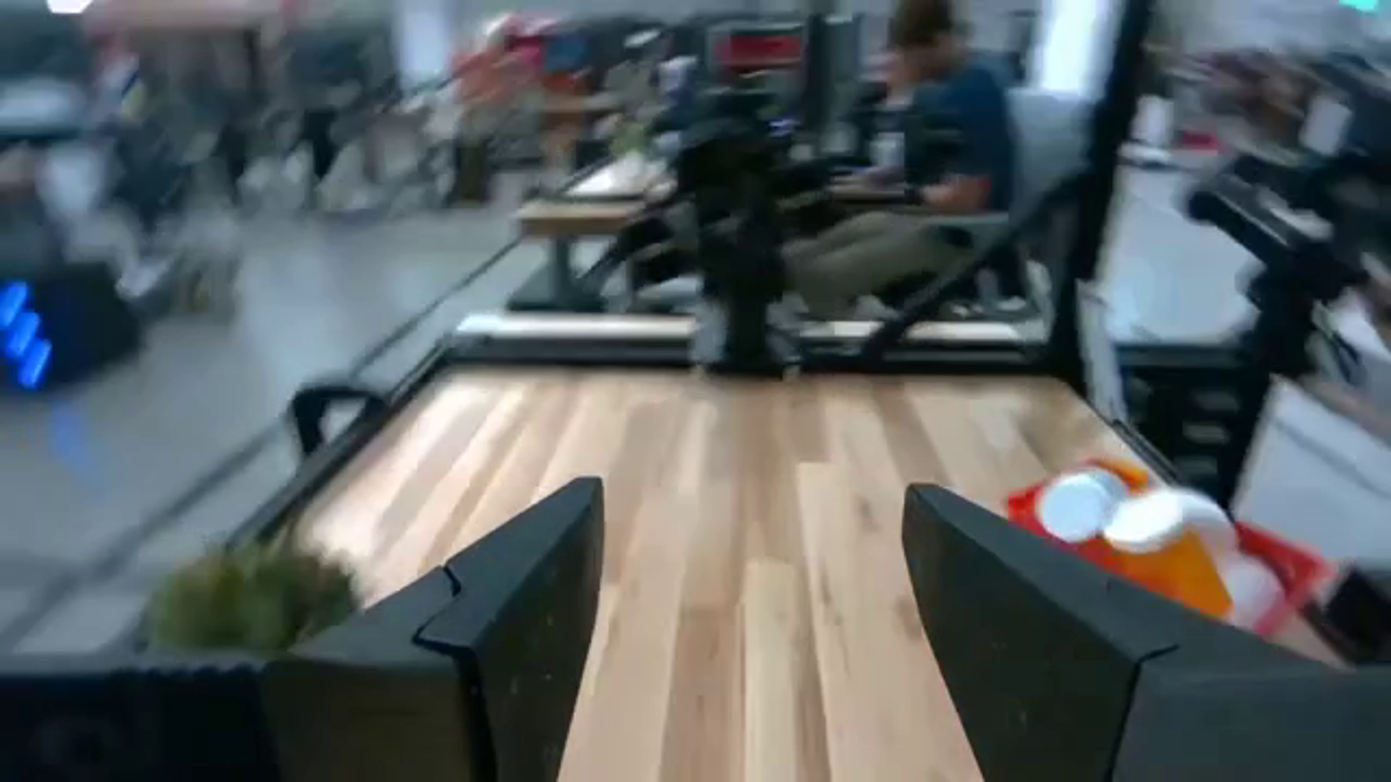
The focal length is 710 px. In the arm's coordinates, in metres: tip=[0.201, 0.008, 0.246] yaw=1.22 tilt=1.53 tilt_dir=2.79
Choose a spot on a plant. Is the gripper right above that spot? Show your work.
Plant: at (264, 594)
Going straight down, the gripper lands: below the image
Gap right in the image ≈ -0.222 m
Gap up in the image ≈ 0.181 m
Image right, in the arm's axes = (cos(yaw), sin(yaw)) = (cos(1.22), sin(1.22)) = (0.344, 0.939)
Image up, in the arm's axes = (-sin(yaw), cos(yaw)) = (-0.939, 0.344)
Move = gap right × image right + gap up × image up = -0.222 × (0.344, 0.939) + 0.181 × (-0.939, 0.344) = (-0.246, -0.146) m
New position = tip + move = (0.201, 0.008) + (-0.246, -0.146) = (-0.045, -0.138) m
Length of the move = √((-0.246)² + (-0.146)²) = 0.286 m
Lined up (within 0.02 m)? 0.286 ≥ 0.02, so no
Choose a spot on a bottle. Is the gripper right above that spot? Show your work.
Bottle: at (1170, 533)
Going straight down, the gripper lands: below the image
Gap right in the image ≈ 0.249 m
Gap up in the image ≈ 0.235 m
Image right, in the arm's axes = (cos(yaw), sin(yaw)) = (cos(1.22), sin(1.22)) = (0.344, 0.939)
Image up, in the arm's axes = (-sin(yaw), cos(yaw)) = (-0.939, 0.344)
Move = gap right × image right + gap up × image up = 0.249 × (0.344, 0.939) + 0.235 × (-0.939, 0.344) = (-0.135, 0.315) m
New position = tip + move = (0.201, 0.008) + (-0.135, 0.315) = (0.066, 0.323) m
Length of the move = √((-0.135)² + 0.315²) = 0.343 m
Lined up (within 0.02 m)? 0.343 ≥ 0.02, so no
